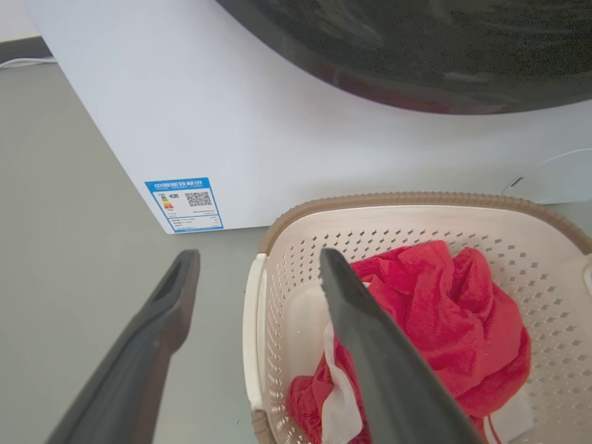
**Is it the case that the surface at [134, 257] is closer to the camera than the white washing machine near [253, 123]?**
No.

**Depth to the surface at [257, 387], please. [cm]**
20.3 cm.

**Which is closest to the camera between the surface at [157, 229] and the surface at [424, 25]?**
The surface at [424, 25].

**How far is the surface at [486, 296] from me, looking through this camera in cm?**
29.7 cm.

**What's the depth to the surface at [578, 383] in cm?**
26.5 cm.

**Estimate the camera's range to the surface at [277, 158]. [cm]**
30.8 cm.

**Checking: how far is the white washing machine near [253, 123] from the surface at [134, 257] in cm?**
28.8 cm.

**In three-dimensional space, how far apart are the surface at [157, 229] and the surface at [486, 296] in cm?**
42.4 cm.

